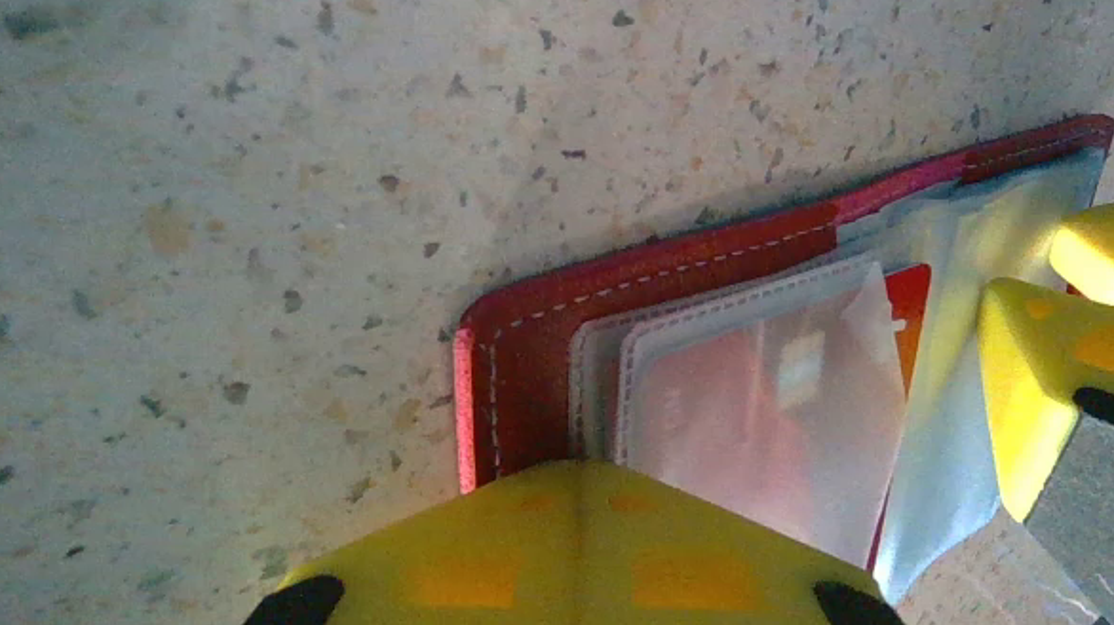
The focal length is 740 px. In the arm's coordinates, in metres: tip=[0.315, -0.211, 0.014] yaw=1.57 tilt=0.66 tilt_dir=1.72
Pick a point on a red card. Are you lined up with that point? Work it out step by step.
Red card: pixel (767, 411)
Going straight down, the gripper lands at: (556, 481)
Offset right in the image ~ 0.028 m
Offset up in the image ~ 0.005 m
Image right, in the arm's axes = (cos(yaw), sin(yaw)) = (cos(1.57), sin(1.57)) = (0.001, 1.000)
Image up, in the arm's axes = (-sin(yaw), cos(yaw)) = (-1.000, 0.001)
Move = offset right * image right + offset up * image up = 0.028 * (0.001, 1.000) + 0.005 * (-1.000, 0.001) = (-0.005, 0.028) m
Goal = tip + move = (0.315, -0.211) + (-0.005, 0.028) = (0.310, -0.183) m
Length of the move = sqrt((-0.005)**2 + 0.028**2) = 0.028 m
Lined up (within 0.02 m)? 0.028 >= 0.02, so no
